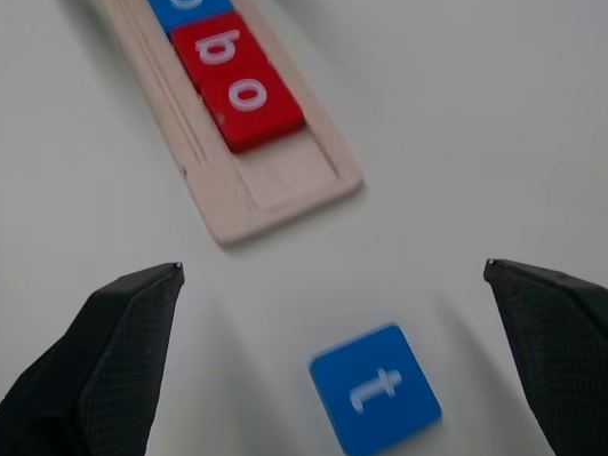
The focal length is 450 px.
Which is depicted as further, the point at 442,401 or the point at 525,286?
the point at 442,401

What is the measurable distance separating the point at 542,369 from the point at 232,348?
3.77 inches

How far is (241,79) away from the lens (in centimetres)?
17.9

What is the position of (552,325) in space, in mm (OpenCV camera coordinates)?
(44, 17, 80)

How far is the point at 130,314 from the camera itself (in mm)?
72

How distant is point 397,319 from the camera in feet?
0.518

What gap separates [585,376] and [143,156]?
0.158 m

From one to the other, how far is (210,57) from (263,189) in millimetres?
60

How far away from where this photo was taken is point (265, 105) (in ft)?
0.578

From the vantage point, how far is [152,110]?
18.1cm

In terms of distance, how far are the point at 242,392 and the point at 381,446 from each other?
46mm

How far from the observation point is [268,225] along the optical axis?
162mm

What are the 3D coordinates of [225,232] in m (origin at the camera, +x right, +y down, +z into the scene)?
(-0.027, 0.002, 0.158)

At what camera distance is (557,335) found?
3.10 inches

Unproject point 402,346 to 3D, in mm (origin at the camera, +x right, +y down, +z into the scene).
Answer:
(32, 39, 147)

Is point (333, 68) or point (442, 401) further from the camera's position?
point (333, 68)

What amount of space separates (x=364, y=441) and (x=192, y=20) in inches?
6.82

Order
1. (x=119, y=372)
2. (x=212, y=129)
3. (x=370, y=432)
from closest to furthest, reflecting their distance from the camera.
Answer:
(x=119, y=372)
(x=370, y=432)
(x=212, y=129)

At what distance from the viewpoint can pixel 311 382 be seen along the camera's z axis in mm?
147

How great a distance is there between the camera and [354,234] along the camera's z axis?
17.1 cm

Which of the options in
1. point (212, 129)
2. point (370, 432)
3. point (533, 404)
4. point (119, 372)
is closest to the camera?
point (119, 372)

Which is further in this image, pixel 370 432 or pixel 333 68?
pixel 333 68

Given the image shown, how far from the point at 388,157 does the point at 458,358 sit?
0.083m
